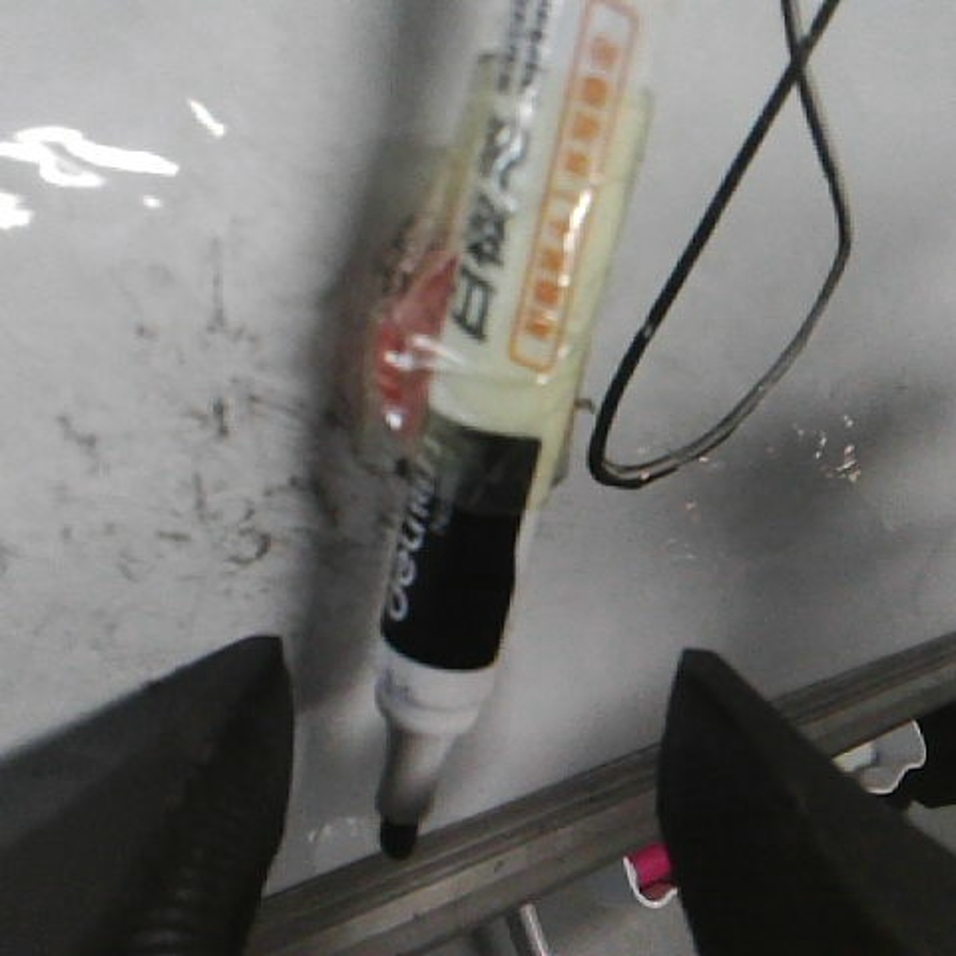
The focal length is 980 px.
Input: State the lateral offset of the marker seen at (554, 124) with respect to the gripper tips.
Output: Right: 8 millimetres
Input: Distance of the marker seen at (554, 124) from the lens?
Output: Roughly 93 millimetres
